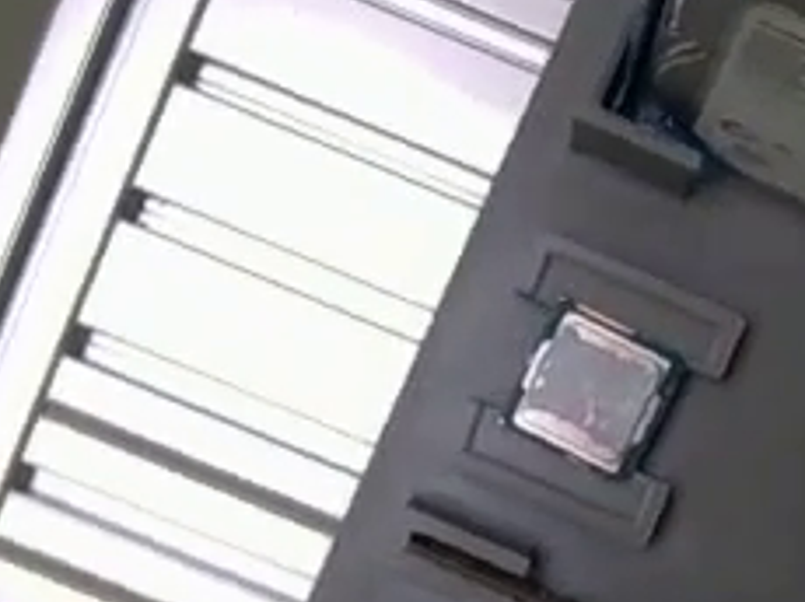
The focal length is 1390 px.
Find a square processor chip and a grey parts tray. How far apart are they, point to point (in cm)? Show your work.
Square processor chip: at (593, 390), depth ≈ 35.4 cm
Grey parts tray: at (656, 547), depth ≈ 36.6 cm
Difference in the image plane ≈ 4.4 cm
Depth difference = 36.6 − 35.4 = 1.2 cm
Straight-line distance = √(difference in the image plane² + depth difference²) = √(4.4² + 1.2²) = 4.6 cm
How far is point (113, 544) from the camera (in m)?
0.37
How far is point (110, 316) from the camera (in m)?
0.37
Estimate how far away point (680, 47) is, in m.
0.29
